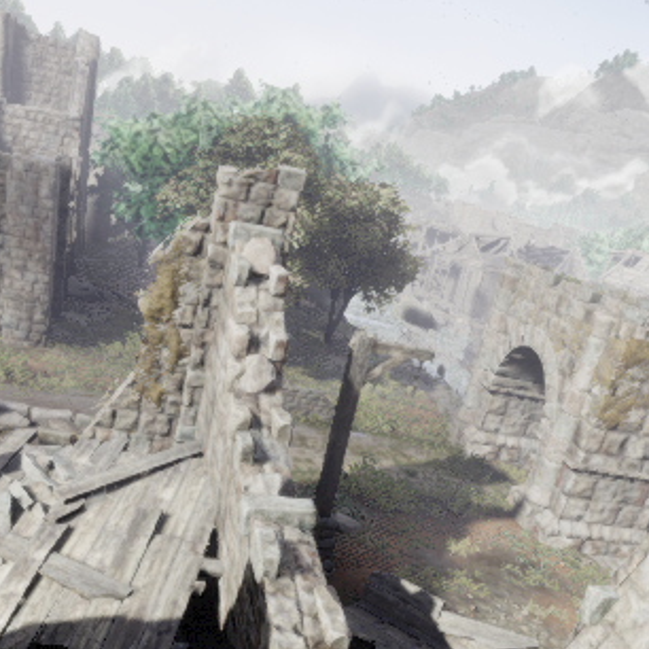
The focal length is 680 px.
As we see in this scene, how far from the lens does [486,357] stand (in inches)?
852

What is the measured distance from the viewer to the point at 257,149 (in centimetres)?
2590

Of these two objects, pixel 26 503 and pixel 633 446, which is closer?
pixel 26 503

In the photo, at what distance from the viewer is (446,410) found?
25.6 m

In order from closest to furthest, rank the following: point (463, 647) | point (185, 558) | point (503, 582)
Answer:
point (185, 558)
point (463, 647)
point (503, 582)

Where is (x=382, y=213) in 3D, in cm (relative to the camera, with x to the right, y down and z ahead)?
(281, -506, 3374)

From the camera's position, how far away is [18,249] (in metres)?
22.4

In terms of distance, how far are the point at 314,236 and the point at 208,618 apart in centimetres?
2019

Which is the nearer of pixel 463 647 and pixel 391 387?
pixel 463 647

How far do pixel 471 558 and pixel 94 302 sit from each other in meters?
24.2

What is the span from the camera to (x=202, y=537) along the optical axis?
9.09 metres

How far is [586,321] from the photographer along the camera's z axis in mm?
16829

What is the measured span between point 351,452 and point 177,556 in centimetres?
1077

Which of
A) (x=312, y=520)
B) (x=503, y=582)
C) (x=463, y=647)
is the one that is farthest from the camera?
(x=503, y=582)

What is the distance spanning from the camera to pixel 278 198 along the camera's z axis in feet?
38.5

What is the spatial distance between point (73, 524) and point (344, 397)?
4.95 metres

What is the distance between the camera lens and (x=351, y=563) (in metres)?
13.3

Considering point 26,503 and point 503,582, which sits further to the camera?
point 503,582

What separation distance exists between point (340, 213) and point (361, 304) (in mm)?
51032

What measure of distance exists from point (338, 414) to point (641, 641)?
8907 mm

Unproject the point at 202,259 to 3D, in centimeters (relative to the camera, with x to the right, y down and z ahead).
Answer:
(-206, -102, 1198)

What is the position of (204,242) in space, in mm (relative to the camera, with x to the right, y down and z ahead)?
(-2005, -1289, 11921)

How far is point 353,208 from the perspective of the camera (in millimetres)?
26379
